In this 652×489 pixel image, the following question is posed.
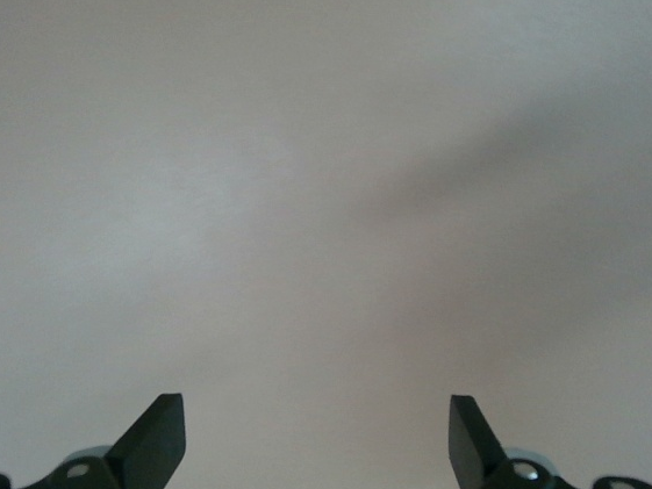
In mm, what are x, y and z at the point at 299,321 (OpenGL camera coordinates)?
(-27, -78, -462)

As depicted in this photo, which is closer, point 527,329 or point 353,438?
point 527,329

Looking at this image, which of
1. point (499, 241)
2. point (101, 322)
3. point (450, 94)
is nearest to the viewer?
point (450, 94)

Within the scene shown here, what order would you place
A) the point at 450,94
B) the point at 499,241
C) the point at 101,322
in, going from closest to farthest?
1. the point at 450,94
2. the point at 499,241
3. the point at 101,322

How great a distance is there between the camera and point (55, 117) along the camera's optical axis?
0.425m

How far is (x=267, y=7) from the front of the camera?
0.396 metres

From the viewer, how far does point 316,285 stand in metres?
0.452

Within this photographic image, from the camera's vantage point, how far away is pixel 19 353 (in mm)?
481

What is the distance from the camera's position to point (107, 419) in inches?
19.52

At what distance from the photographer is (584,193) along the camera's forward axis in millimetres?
422

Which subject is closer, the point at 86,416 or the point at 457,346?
the point at 457,346

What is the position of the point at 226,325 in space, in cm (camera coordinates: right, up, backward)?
(-10.2, -8.4, -46.6)

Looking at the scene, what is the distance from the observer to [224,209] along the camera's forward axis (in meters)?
0.439

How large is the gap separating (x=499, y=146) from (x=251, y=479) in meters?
0.444

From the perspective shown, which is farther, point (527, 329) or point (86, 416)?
point (86, 416)

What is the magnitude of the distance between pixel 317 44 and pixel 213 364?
1.087 ft

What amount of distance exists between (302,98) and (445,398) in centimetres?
34.1

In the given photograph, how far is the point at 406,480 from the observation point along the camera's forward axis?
19.72 inches

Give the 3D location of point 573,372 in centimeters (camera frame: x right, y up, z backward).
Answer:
(26.4, -13.6, -46.4)

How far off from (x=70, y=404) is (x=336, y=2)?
1.605 feet

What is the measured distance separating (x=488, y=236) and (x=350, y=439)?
0.266 m

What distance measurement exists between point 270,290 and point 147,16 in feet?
0.892

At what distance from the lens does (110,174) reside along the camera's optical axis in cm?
43.5
